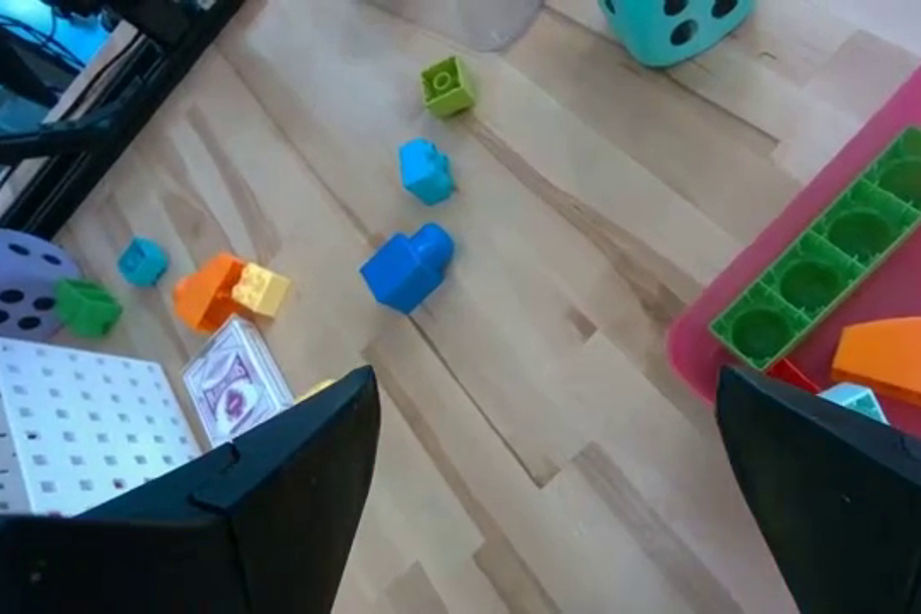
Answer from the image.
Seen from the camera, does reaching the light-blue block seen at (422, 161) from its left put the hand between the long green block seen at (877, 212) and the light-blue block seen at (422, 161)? No.
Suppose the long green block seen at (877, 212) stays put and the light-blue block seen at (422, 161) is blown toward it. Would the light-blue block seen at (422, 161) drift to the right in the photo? Yes.
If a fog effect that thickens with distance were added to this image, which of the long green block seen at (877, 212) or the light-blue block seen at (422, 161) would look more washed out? The light-blue block.
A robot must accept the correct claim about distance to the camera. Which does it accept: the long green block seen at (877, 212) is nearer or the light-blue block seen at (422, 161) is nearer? The long green block is nearer.
